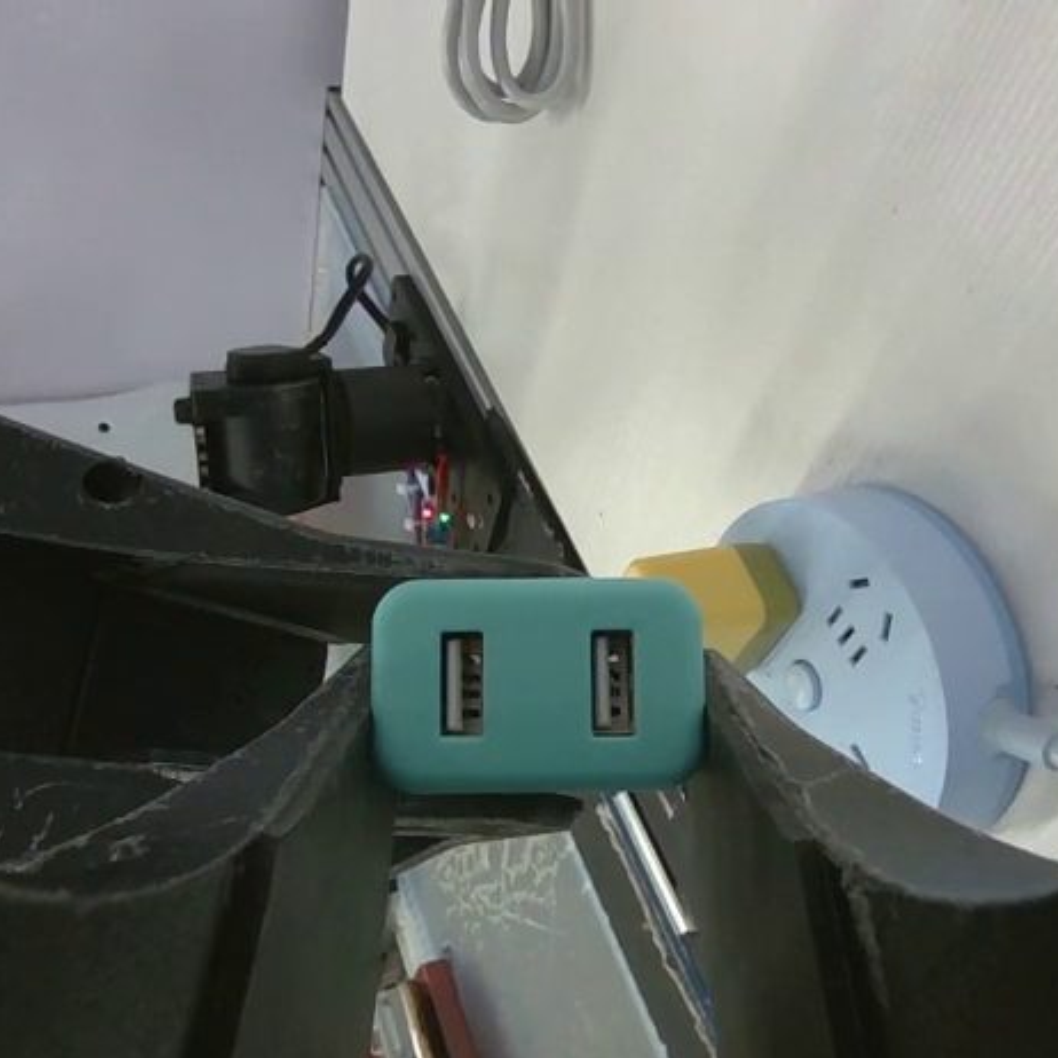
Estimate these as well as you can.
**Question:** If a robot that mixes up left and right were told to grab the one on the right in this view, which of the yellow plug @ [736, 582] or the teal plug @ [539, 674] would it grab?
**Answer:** the teal plug

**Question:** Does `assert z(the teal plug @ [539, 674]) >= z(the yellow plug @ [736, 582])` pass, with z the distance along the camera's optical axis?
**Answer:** no

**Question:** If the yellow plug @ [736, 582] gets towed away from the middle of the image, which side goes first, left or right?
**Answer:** right

